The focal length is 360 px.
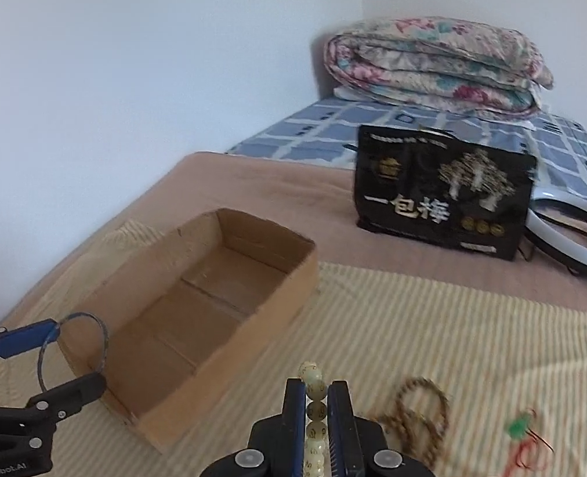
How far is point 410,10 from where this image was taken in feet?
4.21

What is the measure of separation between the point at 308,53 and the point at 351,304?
1.02 m

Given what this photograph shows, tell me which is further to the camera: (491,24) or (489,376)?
(491,24)

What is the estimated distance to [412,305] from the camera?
14.54 inches

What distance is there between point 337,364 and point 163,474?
19.1 cm

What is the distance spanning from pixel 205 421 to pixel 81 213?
0.47 m

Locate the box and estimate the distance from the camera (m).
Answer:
[203, 320], 0.376 m

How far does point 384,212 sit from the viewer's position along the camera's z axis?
0.47 m

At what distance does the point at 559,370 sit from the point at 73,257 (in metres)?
0.70

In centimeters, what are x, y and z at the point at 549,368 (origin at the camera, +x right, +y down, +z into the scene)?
(25.6, 11.9, 27.2)

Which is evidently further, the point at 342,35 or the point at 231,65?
the point at 342,35

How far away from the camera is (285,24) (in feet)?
3.13

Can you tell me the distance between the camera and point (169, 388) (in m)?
0.31

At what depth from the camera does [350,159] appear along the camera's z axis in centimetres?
72.2

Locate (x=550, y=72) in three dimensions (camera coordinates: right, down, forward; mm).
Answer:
(773, -558, 814)

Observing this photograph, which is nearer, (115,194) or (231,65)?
(115,194)

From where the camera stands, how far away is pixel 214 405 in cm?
29.4

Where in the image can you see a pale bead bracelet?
(313,434)

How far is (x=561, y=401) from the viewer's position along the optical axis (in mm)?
242

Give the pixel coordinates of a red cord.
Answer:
[518, 429]
